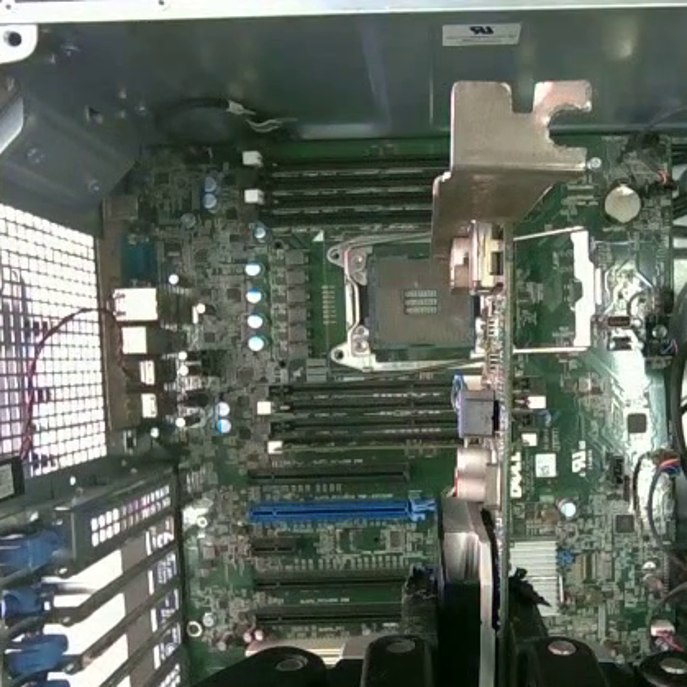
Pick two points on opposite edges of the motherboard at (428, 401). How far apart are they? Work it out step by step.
True span ≈ 30.0 cm
Endpoints: (122, 413), (663, 392)
Span in the image = √((663 − 122)² + (413 − 392)²) = 541 px
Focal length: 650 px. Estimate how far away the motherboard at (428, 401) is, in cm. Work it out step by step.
Depth = focal length × true span ÷ span in the image = 650 × 30.0 ÷ 541 = 36.0 cm
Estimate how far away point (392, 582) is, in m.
0.371
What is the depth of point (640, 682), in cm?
9.8
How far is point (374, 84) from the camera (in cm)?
29.0
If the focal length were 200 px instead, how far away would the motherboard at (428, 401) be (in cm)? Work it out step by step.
Depth = focal length × true span ÷ span in the image = 200 × 30.0 ÷ 541 = 11.1 cm
